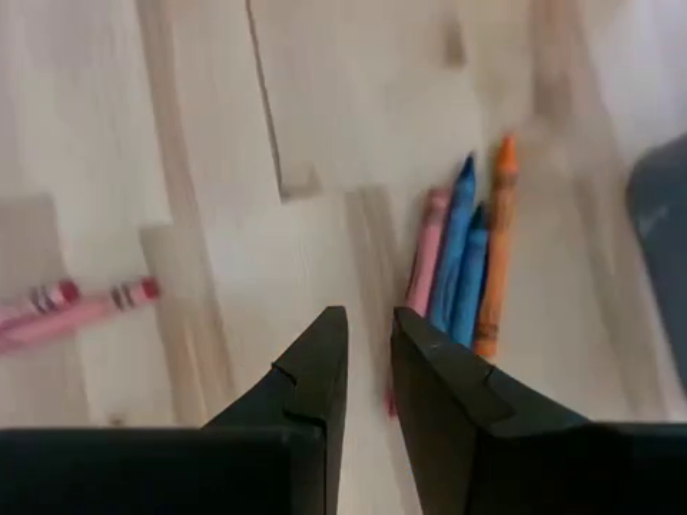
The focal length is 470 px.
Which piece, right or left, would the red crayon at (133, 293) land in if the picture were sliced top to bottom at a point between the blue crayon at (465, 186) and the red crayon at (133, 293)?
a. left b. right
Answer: a
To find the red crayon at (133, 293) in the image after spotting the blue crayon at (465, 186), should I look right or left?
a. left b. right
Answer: a
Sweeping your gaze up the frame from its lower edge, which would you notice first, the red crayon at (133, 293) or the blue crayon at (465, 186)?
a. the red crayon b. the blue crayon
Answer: a
